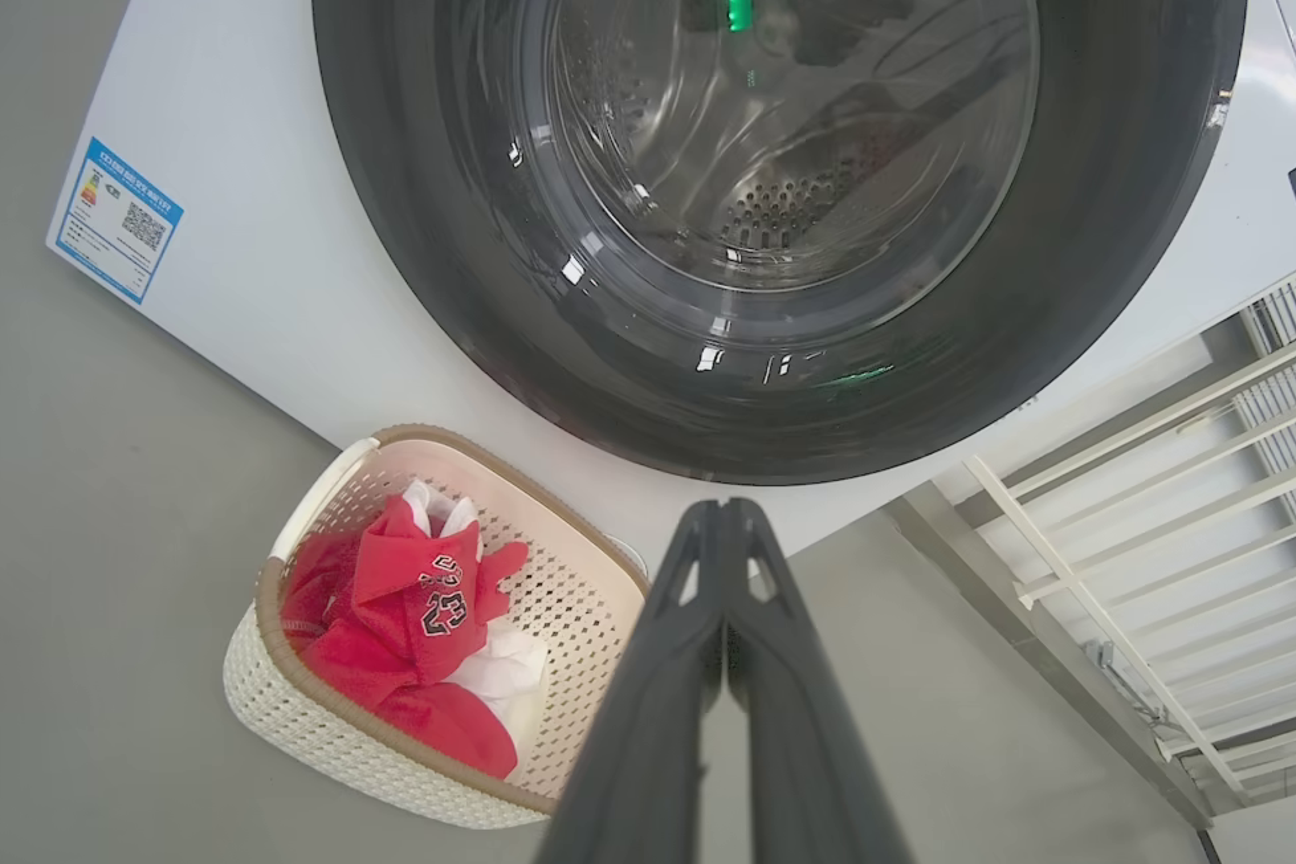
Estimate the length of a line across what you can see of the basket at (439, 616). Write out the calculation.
Physical size ~ 23.3 cm
Edge pixels: (363, 791), (506, 466)
Size in pixels = sqrt((506 - 363)**2 + (791 - 466)**2) = 355 px
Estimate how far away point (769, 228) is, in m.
0.451
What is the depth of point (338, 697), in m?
0.329
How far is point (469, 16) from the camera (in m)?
0.336
